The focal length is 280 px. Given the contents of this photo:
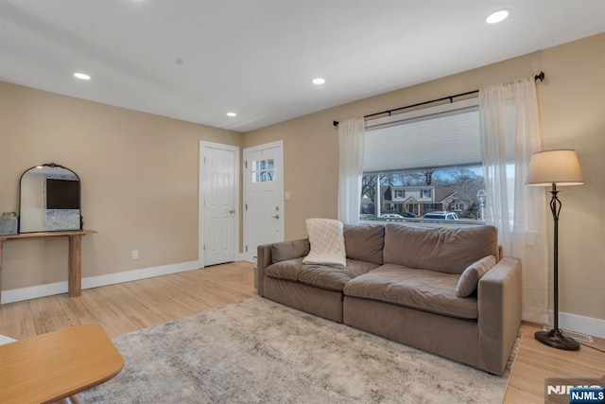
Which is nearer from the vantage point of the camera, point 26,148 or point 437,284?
point 437,284

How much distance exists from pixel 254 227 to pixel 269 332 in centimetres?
289

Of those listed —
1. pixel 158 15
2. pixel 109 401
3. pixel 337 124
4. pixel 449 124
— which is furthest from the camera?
pixel 337 124

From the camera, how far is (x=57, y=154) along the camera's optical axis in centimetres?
346

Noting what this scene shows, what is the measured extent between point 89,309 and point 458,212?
4032mm

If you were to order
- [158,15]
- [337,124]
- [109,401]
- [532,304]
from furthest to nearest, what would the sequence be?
[337,124], [532,304], [158,15], [109,401]

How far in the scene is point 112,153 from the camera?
12.7 ft

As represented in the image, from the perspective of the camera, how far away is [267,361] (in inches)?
77.0

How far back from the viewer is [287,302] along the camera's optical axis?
9.77ft

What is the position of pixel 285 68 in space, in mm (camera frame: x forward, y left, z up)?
(2840, 176, 1343)

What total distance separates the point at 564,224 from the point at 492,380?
1.57 metres

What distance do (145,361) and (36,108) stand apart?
3.30m

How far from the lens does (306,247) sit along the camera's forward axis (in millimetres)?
3500

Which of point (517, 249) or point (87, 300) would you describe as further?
point (87, 300)

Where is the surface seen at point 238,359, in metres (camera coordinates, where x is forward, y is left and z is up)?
(1.99, 0.45, -1.11)

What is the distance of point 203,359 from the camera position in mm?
1992

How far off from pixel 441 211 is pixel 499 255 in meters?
0.74

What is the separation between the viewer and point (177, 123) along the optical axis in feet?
14.9

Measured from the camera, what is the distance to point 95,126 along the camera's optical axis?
375cm

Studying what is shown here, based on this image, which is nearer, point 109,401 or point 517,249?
point 109,401

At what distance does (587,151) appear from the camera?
7.64 ft

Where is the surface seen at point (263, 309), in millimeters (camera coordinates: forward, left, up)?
(2896, 403, -1107)

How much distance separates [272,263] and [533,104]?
2946 mm
